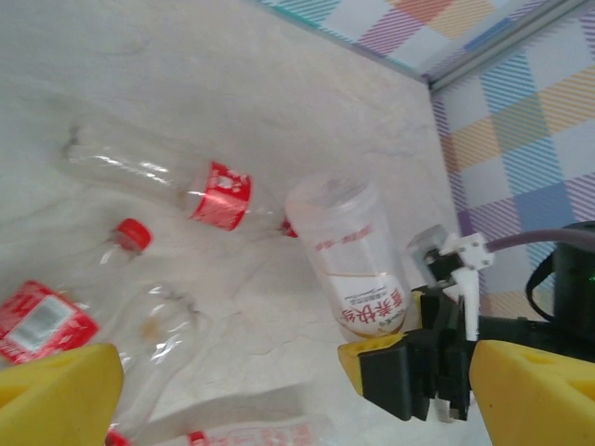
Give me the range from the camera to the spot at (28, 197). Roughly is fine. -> 30 cm
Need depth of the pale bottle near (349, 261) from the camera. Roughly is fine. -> 26 cm
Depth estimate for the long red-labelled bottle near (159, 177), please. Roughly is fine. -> 37 cm
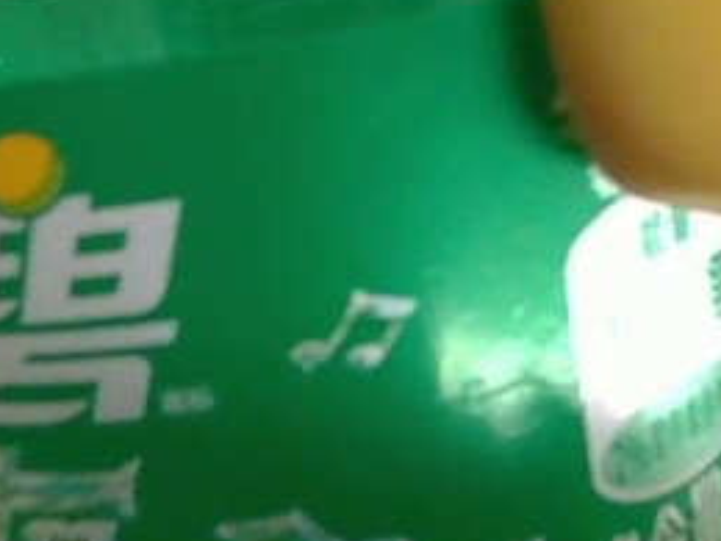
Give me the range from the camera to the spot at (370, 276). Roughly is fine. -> 5 cm
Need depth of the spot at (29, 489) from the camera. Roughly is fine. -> 6 cm
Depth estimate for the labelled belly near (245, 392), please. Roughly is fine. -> 5 cm
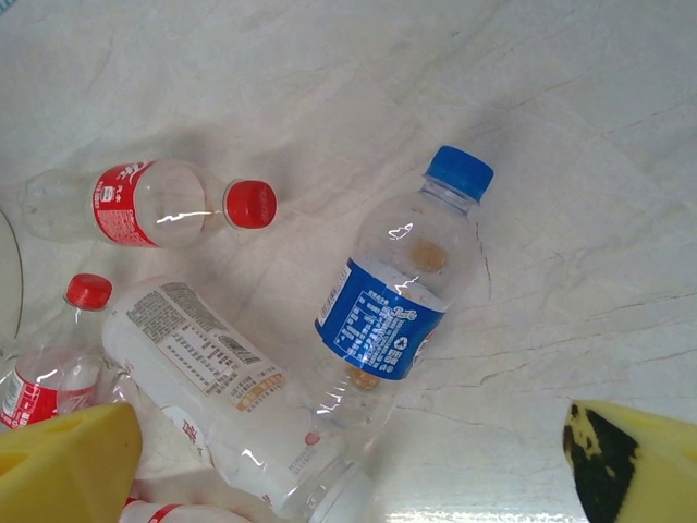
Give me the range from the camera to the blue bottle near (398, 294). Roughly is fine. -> 20 cm
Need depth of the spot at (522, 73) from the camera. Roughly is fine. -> 23 cm
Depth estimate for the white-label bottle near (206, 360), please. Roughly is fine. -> 25 cm
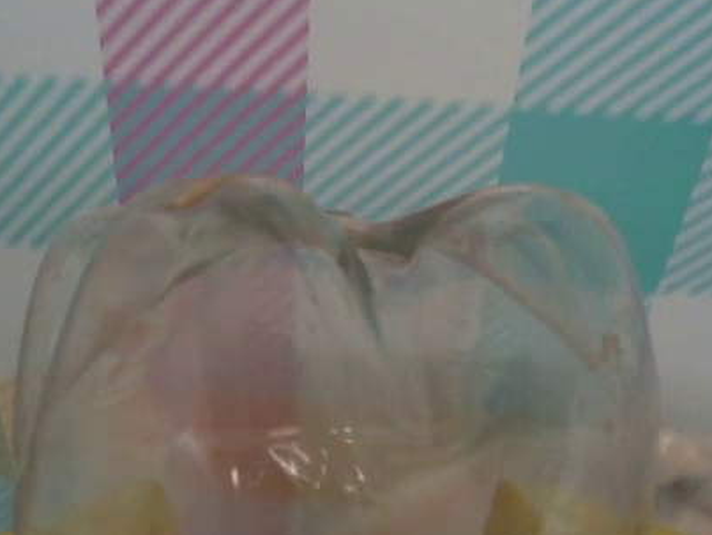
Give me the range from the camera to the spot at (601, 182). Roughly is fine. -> 31 cm
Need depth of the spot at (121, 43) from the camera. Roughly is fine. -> 28 cm
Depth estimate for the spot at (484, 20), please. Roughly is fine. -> 28 cm
